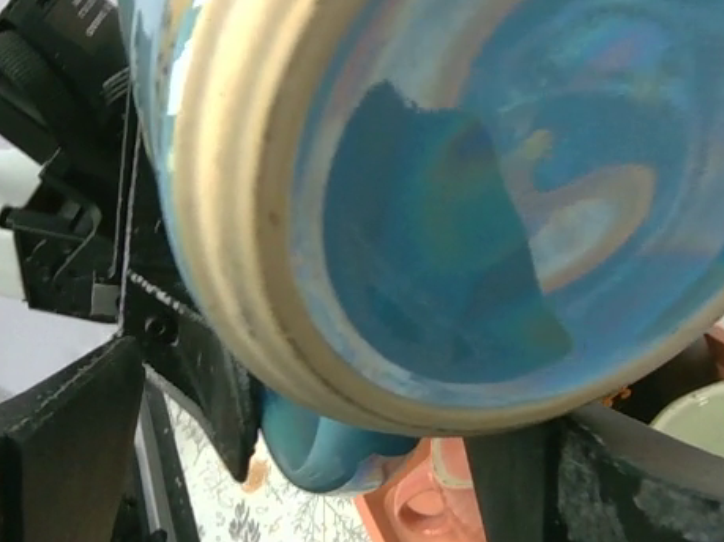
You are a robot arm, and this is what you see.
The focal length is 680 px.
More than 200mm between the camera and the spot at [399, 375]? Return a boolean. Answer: false
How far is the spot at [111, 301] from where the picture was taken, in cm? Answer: roughly 20.5cm
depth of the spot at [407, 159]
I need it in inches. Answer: roughly 2.5in
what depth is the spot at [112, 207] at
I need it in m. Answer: roughly 0.287m
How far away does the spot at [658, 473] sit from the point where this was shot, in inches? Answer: roughly 3.0in
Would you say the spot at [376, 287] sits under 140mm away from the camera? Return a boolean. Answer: true
